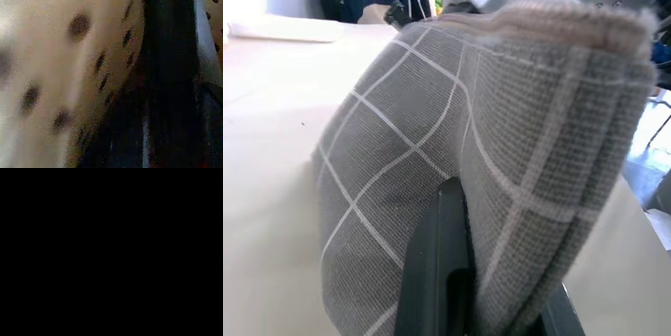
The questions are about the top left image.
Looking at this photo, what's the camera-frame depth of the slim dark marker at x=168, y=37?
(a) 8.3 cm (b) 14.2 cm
a
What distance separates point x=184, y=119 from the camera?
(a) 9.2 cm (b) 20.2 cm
a
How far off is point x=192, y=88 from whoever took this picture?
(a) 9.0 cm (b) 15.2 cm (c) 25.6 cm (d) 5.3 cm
a
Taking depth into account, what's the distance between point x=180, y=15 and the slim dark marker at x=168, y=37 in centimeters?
0.7 cm
